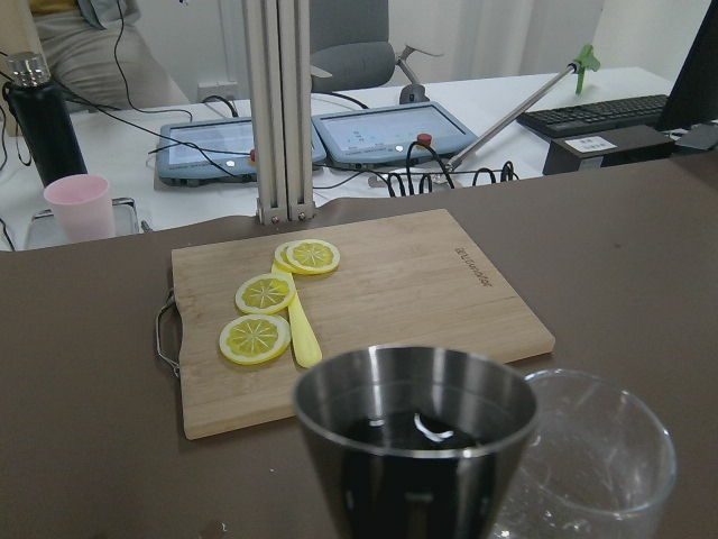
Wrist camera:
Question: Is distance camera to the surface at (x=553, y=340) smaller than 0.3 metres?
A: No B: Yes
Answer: A

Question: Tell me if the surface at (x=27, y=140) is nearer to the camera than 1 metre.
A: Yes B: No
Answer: A

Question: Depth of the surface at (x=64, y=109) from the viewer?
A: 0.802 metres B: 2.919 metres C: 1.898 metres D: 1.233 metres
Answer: A

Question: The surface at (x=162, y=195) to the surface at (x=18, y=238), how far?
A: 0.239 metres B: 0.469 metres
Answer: A

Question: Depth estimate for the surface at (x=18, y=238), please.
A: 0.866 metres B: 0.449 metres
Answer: A

